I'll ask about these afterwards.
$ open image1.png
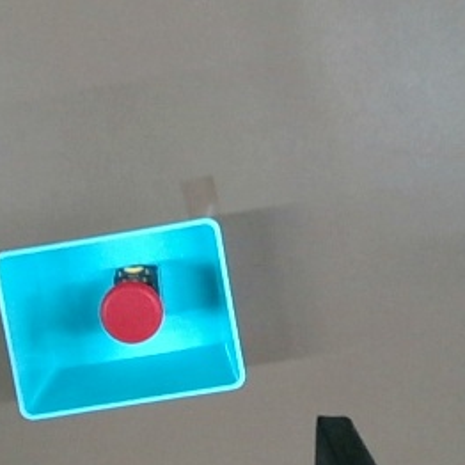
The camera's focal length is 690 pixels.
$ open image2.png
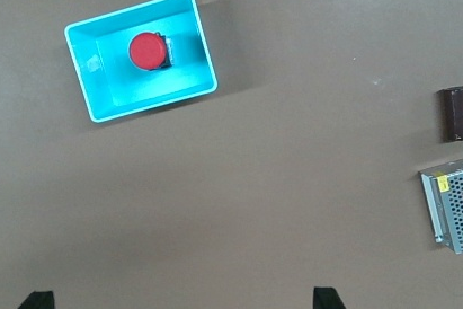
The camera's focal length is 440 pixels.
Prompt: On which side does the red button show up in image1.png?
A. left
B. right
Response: A. left

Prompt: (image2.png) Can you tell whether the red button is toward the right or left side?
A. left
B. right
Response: A. left

